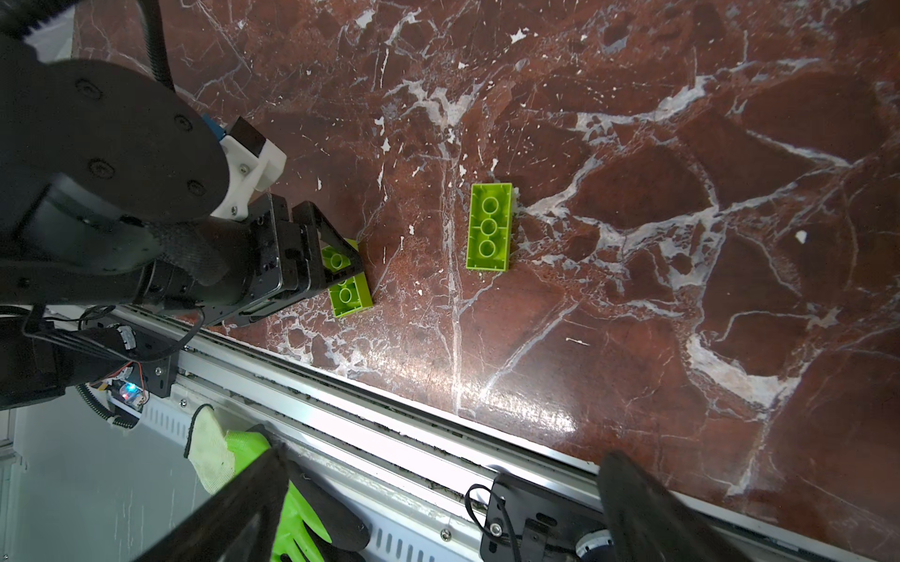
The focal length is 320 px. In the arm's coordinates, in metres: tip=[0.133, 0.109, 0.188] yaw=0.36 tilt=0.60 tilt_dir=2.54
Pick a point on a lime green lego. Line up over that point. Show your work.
Lime green lego: at (492, 195)
Going straight down, the gripper lands at: (513, 349)
Offset right in the picture ≈ -0.014 m
Offset up in the picture ≈ 0.118 m
Picture right, in the arm's axes = (cos(yaw), sin(yaw)) = (cos(0.36), sin(0.36)) = (0.936, 0.352)
Picture up, in the arm's axes = (-sin(yaw), cos(yaw)) = (-0.352, 0.936)
Move = offset right · picture right + offset up · picture up = -0.014 · (0.936, 0.352) + 0.118 · (-0.352, 0.936) = (-0.055, 0.106) m
Target = tip + move = (0.133, 0.109) + (-0.055, 0.106) = (0.078, 0.215) m
Distance to move = √((-0.055)² + 0.106²) = 0.119 m
Lined up already (within 0.02 m)? 0.119 ≥ 0.02, so no
